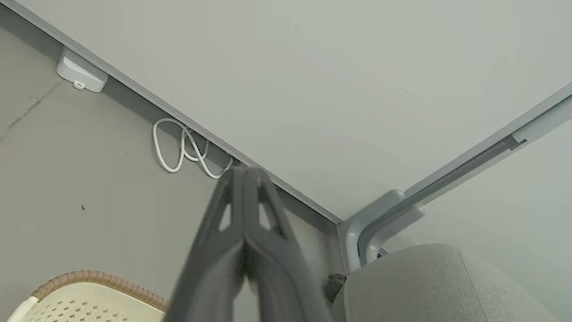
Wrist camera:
Query: Depth comparison between the surface at (523, 246) and the surface at (66, 212): which is farther? Reply in plain English.
Result: The surface at (523, 246) lies farther out.
Query: What's the spatial distance between the surface at (405, 121) and the surface at (89, 57)? Reply in plain English.
Result: I'd say 64.4 cm.
Query: Estimate the camera's range to the surface at (89, 57). Reply in plain English.
Result: Somewhere near 71.8 cm.
Query: The surface at (131, 318) or the surface at (279, 12), farther from camera? Reply in plain English.
Result: The surface at (279, 12).
Query: How much distance separates the camera from the surface at (33, 143)? Reply in plain English.
Result: 59.7 cm.
Query: In this picture, how far from the camera is the surface at (405, 121)? Reply in plain English.
Result: It's 81.3 cm away.
